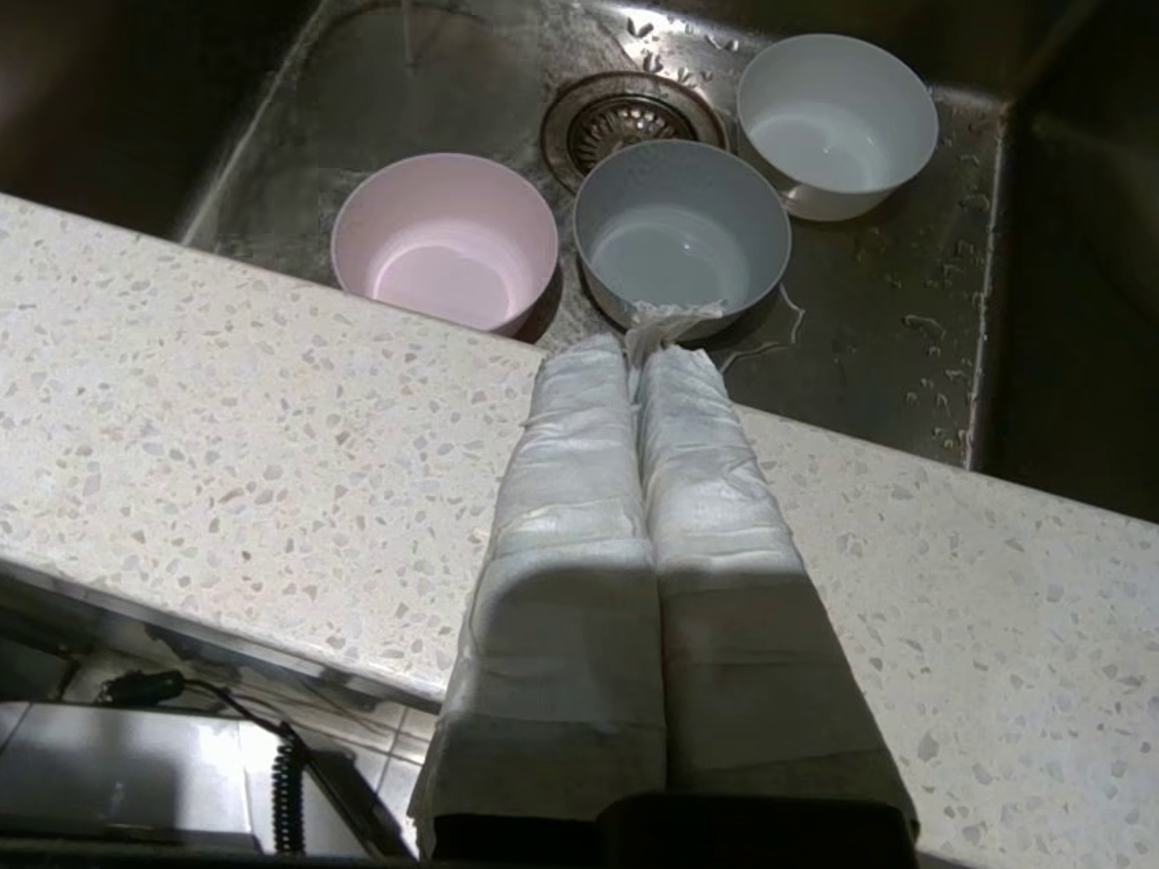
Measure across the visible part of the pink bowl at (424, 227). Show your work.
True span ≈ 12.4 cm
Edge pixels: (343, 205), (555, 264)
Span in pixels = √((555 - 343)² + (264 - 205)²) = 220 px
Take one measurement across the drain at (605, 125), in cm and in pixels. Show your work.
True span ≈ 11.0 cm
Edge pixels: (542, 144), (700, 99)
Span in pixels = √((700 - 542)² + (144 - 99)²) = 164 px
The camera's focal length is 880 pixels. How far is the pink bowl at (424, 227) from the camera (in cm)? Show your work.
Distance = focal length · true span / span in pixels = 880 · 12.4 / 220 = 49.6 cm
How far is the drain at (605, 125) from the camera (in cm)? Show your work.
Distance = focal length · true span / span in pixels = 880 · 11.0 / 164 = 59.0 cm
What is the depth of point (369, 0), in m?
0.600
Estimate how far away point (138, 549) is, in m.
0.226
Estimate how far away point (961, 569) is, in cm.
22.8
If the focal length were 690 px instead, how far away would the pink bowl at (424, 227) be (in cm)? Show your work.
Distance = focal length · true span / span in pixels = 690 · 12.4 / 220 = 38.9 cm
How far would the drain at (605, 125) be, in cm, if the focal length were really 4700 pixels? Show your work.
Distance = focal length · true span / span in pixels = 4700 · 11.0 / 164 = 315.2 cm
